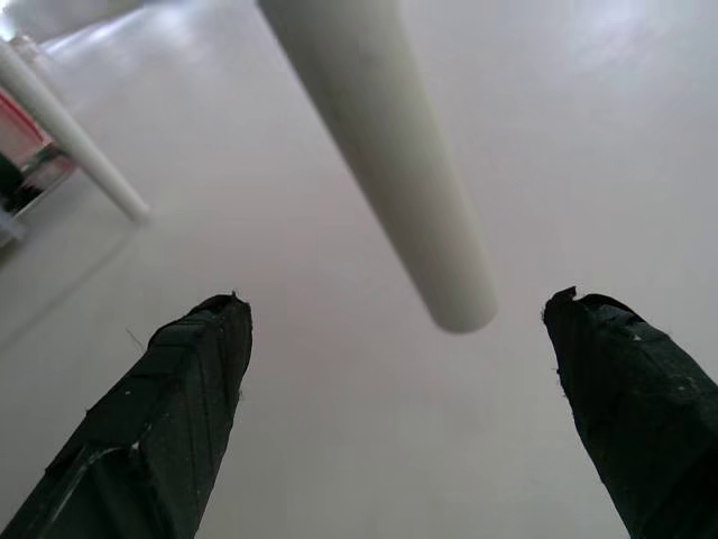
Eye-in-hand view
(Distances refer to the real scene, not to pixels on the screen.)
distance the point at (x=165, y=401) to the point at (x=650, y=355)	7.4 centimeters
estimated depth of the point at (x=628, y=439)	7.4 centimeters
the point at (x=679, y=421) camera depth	6.3 centimeters
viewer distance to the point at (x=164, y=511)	6.4 centimeters
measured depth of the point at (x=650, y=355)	7.2 centimeters
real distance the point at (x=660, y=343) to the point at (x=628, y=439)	1.7 centimeters
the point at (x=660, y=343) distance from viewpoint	7.6 centimeters
